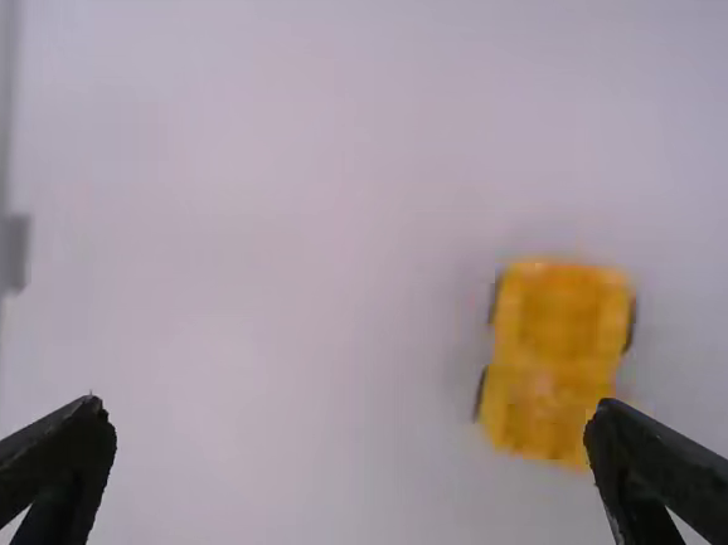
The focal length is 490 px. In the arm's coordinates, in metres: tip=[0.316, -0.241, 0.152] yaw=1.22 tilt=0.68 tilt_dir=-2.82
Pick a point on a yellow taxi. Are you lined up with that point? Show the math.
Yellow taxi: pixel (556, 356)
Going straight down, the gripper lands at: (494, 337)
Gap right in the image ≈ 0.027 m
Gap up in the image ≈ -0.008 m
Image right, in the arm's axes = (cos(yaw), sin(yaw)) = (cos(1.22), sin(1.22)) = (0.344, 0.939)
Image up, in the arm's axes = (-sin(yaw), cos(yaw)) = (-0.939, 0.344)
Move = gap right × image right + gap up × image up = 0.027 × (0.344, 0.939) + (-0.008) × (-0.939, 0.344) = (0.017, 0.023) m
New position = tip + move = (0.316, -0.241) + (0.017, 0.023) = (0.333, -0.218) m
Length of the move = √(0.017² + 0.023²) = 0.029 m
Lined up (within 0.02 m)? 0.029 ≥ 0.02, so no
